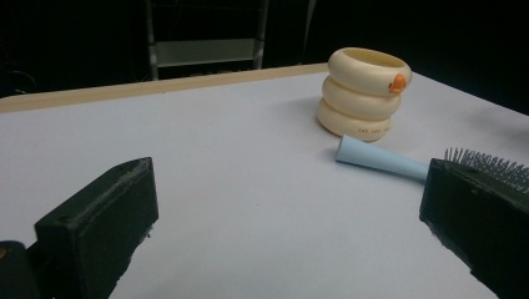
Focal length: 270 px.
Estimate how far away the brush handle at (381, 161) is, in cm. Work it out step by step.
Real span ≈ 2.4 cm
Opposite edges: (379, 169), (386, 149)
Span in the image = √((386 − 379)² + (169 − 149)²) = 21 px
Distance = focal length × real span ÷ span in the image = 270 × 2.4 ÷ 21 = 30.9 cm
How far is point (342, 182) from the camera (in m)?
0.289
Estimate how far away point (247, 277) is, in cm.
18.8
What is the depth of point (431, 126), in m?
0.435
